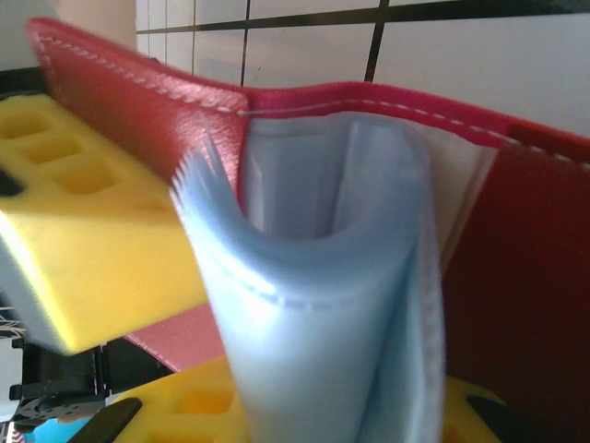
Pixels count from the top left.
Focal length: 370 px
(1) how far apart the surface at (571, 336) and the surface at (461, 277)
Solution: 0.022 m
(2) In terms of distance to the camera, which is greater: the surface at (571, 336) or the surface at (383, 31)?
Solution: The surface at (383, 31)
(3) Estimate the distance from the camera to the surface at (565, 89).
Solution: 0.063 m
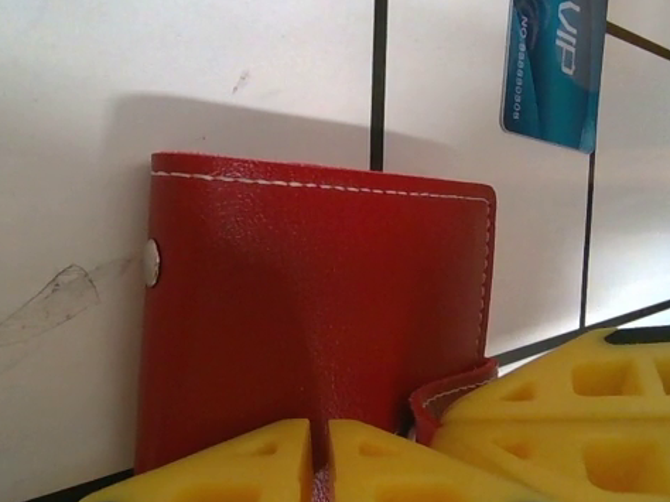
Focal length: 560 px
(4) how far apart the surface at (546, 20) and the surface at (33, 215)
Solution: 0.142 m
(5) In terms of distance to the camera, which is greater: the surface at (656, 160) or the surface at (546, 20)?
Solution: The surface at (656, 160)
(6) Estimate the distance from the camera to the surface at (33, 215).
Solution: 0.075 m
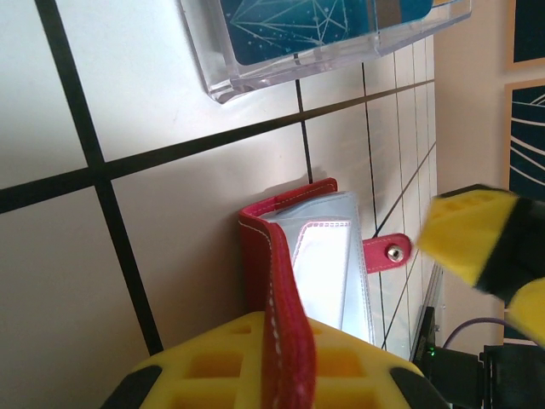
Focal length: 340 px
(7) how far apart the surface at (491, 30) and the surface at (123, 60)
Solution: 0.645 m
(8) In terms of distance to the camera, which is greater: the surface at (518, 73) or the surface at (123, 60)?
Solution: The surface at (518, 73)
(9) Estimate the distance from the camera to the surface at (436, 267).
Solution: 0.585 m
